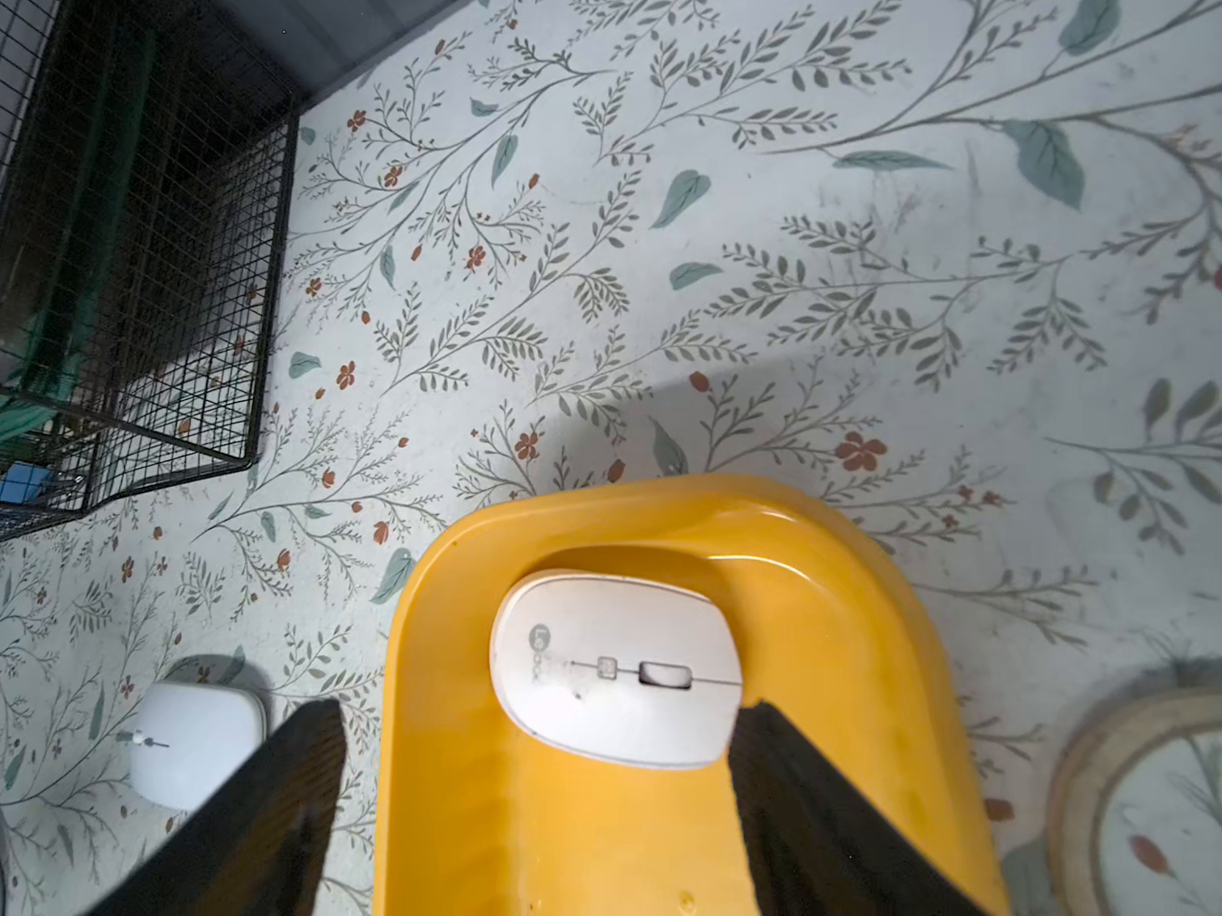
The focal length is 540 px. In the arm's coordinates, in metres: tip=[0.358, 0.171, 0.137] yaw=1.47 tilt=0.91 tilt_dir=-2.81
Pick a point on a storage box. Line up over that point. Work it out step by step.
Storage box: pixel (839, 609)
Where the gripper would land: (690, 681)
Offset right in the image: about 0.048 m
Offset up in the image: about 0.022 m
Image right, in the arm's axes = (cos(yaw), sin(yaw)) = (cos(1.47), sin(1.47)) = (0.101, 0.995)
Image up, in the arm's axes = (-sin(yaw), cos(yaw)) = (-0.995, 0.101)
Move = offset right * image right + offset up * image up = 0.048 * (0.101, 0.995) + 0.022 * (-0.995, 0.101) = (-0.017, 0.050) m
Target = tip + move = (0.358, 0.171) + (-0.017, 0.050) = (0.341, 0.221) m
Length of the move = sqrt((-0.017)^2 + 0.050^2) = 0.053 m
Lined up already (within 0.02 m)? 0.053 >= 0.02, so no
